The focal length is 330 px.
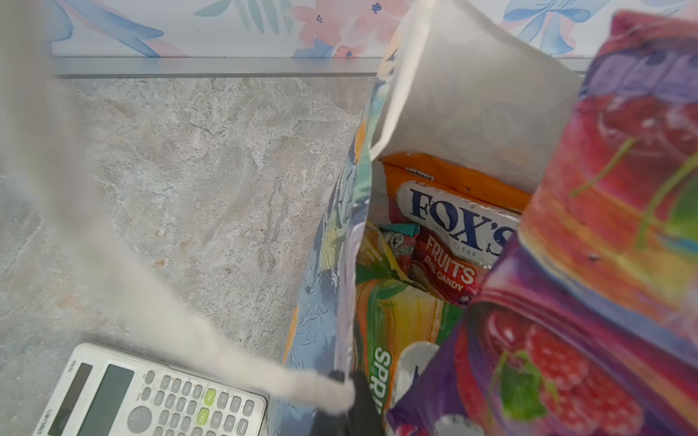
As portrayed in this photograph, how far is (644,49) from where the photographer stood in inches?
2.88

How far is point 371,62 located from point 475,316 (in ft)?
1.288

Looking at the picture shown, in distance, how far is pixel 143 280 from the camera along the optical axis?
1.044 feet

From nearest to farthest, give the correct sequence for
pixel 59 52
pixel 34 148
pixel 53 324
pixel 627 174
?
pixel 627 174
pixel 53 324
pixel 34 148
pixel 59 52

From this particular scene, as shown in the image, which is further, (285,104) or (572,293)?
(285,104)

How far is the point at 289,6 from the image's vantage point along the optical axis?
1.151 ft

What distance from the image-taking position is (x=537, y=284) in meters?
0.083

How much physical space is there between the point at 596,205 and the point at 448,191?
0.141 metres

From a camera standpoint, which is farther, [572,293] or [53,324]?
[53,324]

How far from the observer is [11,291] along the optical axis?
0.298 meters

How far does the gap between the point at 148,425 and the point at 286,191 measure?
0.223 metres

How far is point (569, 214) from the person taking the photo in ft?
0.257

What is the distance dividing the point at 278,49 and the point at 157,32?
13.3 centimetres

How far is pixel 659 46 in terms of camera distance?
0.071 m

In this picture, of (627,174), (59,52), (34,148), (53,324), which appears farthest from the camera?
(59,52)

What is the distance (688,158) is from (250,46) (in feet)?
1.391

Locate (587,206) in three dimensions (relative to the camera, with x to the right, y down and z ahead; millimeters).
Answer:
(55, -3, 75)

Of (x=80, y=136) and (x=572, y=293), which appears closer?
(x=572, y=293)

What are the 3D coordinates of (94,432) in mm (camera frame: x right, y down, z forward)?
(-204, 159, 274)

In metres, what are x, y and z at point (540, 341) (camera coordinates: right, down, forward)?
(0.047, 0.028, 0.081)

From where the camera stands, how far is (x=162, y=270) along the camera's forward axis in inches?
12.66

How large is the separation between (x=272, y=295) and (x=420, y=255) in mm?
162

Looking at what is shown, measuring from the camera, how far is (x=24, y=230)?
31.1 centimetres
